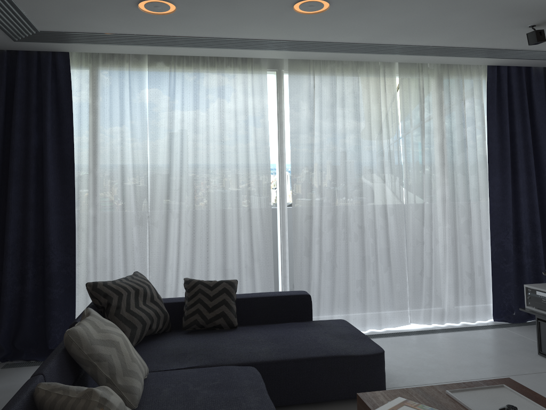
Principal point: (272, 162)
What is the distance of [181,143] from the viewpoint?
14.0 ft

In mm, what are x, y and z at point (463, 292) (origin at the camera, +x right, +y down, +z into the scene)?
(1873, 1275, 4627)

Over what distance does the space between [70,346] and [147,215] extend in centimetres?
211

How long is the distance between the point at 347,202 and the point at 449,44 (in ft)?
5.46

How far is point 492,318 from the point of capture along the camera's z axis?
15.3 feet

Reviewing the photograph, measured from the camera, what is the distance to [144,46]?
3.96 meters

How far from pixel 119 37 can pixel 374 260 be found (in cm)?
298

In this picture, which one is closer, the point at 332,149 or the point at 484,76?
the point at 332,149

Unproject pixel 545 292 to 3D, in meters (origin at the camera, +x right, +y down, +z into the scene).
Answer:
(2.12, 1.01, 3.67)

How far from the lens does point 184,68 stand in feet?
14.2

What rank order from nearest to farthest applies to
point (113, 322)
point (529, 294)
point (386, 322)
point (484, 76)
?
point (113, 322) < point (529, 294) < point (386, 322) < point (484, 76)

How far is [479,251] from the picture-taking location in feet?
15.3

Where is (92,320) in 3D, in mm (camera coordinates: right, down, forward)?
(-889, 773, 2320)

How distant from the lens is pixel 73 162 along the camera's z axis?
4.03m

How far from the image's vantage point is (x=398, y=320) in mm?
4451

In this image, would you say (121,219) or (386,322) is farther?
(386,322)

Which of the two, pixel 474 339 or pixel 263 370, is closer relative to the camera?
pixel 263 370

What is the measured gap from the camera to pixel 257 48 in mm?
4048

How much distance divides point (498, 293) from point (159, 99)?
378 centimetres

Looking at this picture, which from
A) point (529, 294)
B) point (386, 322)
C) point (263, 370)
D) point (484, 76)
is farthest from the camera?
point (484, 76)

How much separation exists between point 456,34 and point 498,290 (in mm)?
2560

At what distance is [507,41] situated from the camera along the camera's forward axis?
4.05 m

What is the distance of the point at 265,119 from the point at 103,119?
1.45m
